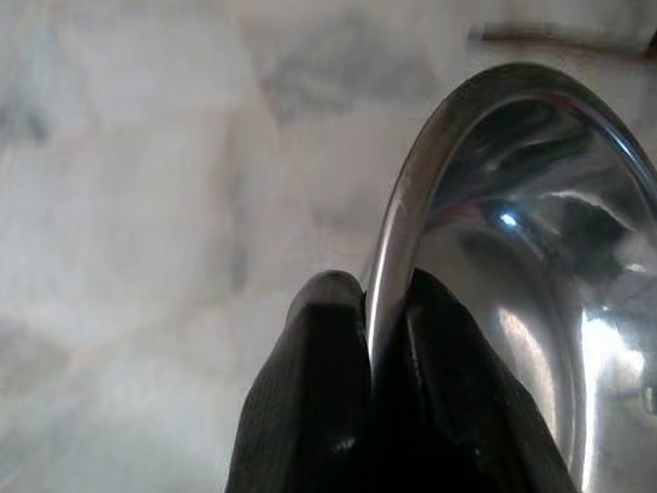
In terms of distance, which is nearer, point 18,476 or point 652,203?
point 652,203

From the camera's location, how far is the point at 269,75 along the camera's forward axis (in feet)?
2.516

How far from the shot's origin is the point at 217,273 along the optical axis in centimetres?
69.0

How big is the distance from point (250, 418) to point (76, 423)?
707mm

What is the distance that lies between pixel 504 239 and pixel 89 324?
64.1 centimetres

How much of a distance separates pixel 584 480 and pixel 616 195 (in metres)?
0.102

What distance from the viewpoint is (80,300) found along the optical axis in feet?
2.207

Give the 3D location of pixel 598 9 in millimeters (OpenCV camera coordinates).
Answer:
(447, -393, 803)

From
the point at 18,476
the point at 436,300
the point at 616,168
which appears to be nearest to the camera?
the point at 436,300

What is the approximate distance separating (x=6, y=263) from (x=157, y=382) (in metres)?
0.264

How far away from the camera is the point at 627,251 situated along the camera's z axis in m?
0.180

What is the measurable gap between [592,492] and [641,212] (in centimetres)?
10.1

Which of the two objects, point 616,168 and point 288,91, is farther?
point 288,91

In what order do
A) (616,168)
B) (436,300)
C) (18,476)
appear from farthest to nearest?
1. (18,476)
2. (616,168)
3. (436,300)

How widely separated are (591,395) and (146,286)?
2.007ft

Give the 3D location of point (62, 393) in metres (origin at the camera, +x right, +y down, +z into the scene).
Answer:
(-0.357, 0.198, 0.655)

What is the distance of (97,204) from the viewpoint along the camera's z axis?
0.697 meters

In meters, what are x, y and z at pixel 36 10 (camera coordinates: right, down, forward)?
(-0.452, -0.367, 0.766)

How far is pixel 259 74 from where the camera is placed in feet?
2.515

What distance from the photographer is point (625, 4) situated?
80.7 centimetres

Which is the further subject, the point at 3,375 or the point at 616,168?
the point at 3,375

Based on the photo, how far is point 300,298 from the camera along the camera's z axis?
8.2cm

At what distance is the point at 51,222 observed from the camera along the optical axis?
68.5 centimetres
